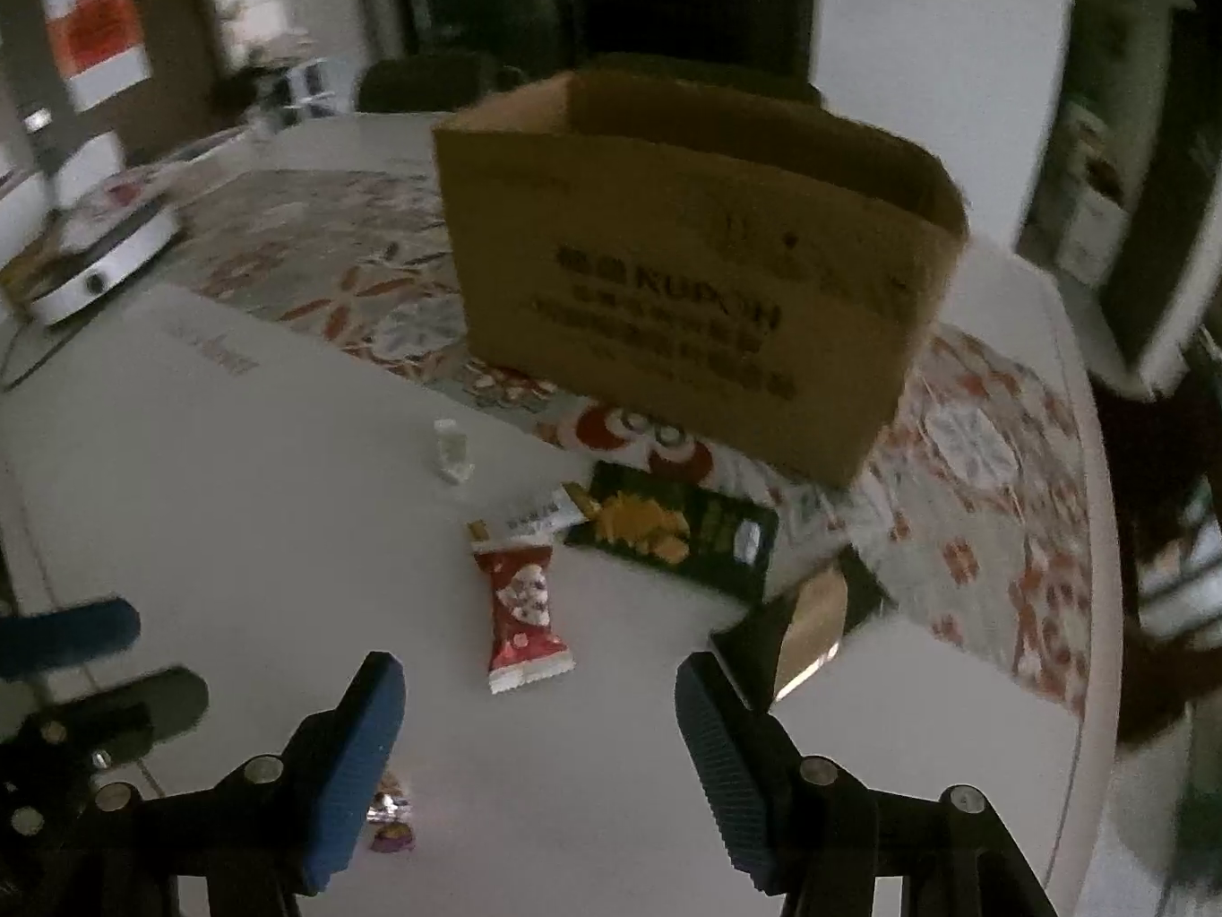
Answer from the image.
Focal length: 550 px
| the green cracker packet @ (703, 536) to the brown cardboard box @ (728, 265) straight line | 114 mm. |
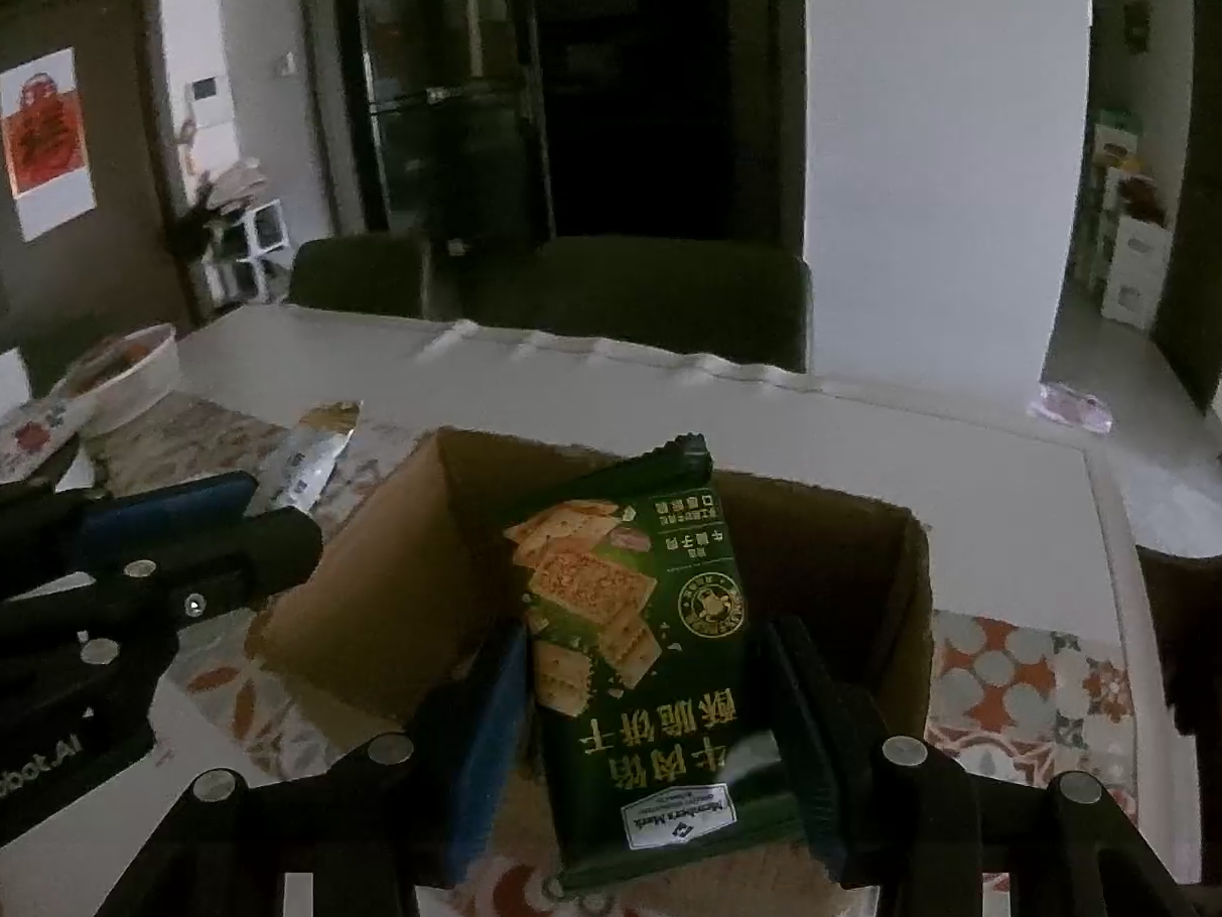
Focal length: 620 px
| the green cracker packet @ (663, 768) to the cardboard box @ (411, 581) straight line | 224 mm. |
